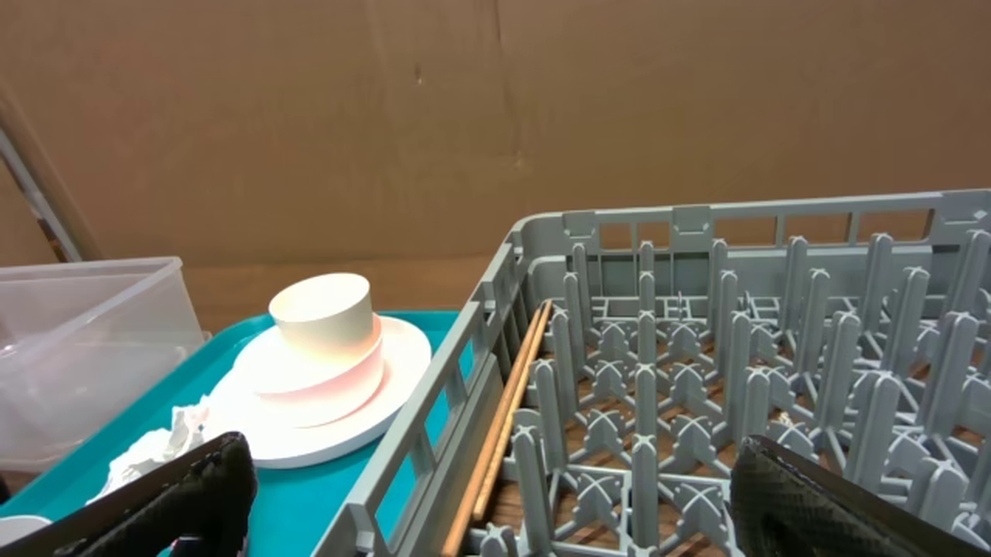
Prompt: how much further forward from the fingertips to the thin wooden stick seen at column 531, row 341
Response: Around 285 mm forward.

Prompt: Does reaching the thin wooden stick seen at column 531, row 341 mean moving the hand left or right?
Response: The thin wooden stick seen at column 531, row 341? right.

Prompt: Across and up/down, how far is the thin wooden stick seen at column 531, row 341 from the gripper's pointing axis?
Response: Go 32 mm right and 150 mm down.

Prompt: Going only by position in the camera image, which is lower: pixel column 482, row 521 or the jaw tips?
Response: In the camera image, pixel column 482, row 521 appears lower than the jaw tips.

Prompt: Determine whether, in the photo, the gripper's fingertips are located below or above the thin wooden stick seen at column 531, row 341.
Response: The gripper's fingertips appear below the thin wooden stick seen at column 531, row 341 in the photo.

